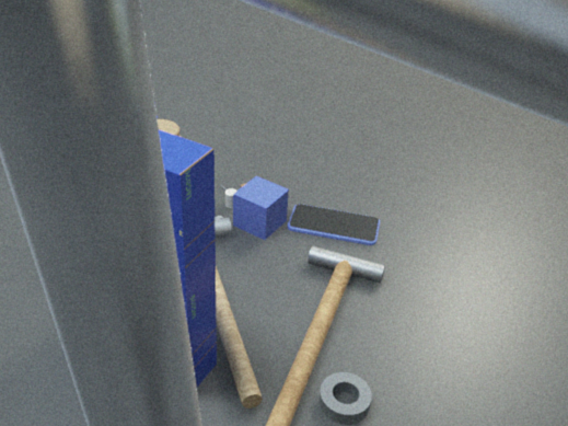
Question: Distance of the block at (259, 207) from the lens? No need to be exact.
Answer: roughly 1.00m

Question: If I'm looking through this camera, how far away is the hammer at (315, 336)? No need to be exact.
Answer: roughly 0.84m

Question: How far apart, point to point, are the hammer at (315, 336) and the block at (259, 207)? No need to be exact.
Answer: roughly 0.24m

